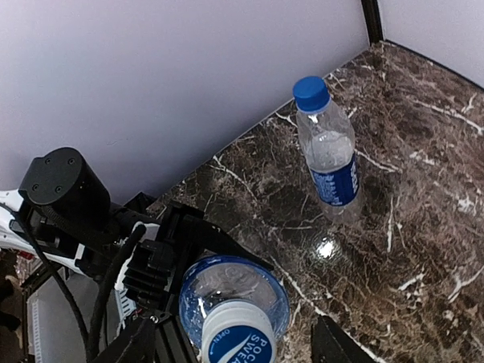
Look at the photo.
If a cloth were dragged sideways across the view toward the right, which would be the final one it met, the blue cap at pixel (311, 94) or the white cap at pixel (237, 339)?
the blue cap
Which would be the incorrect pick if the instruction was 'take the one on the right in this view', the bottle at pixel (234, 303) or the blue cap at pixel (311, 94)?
the bottle
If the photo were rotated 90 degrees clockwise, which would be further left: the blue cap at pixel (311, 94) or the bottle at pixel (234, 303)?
the bottle
